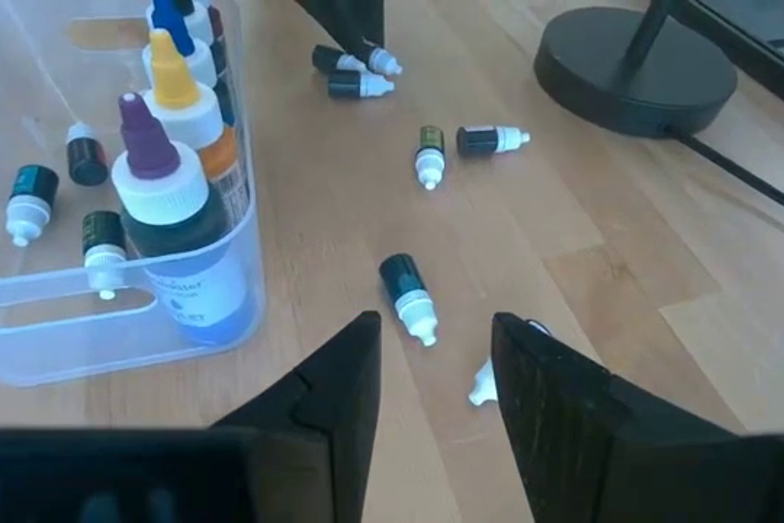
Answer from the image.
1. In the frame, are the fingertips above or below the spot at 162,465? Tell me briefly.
The fingertips appear above the spot at 162,465 in the frame.
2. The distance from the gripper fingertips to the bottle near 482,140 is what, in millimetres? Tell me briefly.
The gap is 227 mm.
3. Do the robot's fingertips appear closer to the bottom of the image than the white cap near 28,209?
Yes.
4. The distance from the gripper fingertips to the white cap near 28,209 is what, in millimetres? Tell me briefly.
The gap is 244 mm.
